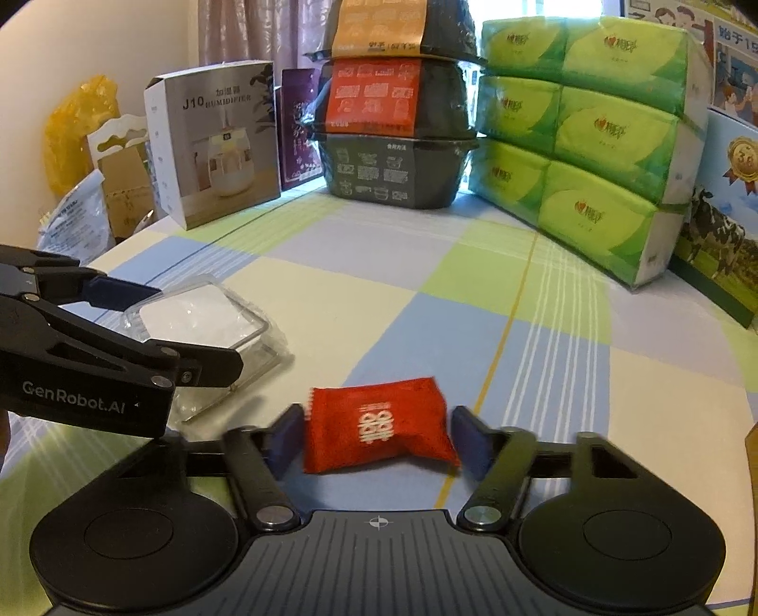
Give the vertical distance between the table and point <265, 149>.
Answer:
7.0 cm.
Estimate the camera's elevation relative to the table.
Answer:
14.2 cm.
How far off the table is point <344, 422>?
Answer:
1.7 cm.
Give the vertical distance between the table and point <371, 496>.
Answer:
0.0 cm.
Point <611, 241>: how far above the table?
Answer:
3.5 cm.
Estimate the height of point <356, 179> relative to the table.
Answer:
2.9 cm.
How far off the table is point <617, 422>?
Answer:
0.0 cm.
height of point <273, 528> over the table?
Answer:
8.0 cm.
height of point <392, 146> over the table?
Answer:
7.4 cm.
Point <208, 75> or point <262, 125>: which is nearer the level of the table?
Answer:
Point <262, 125>.
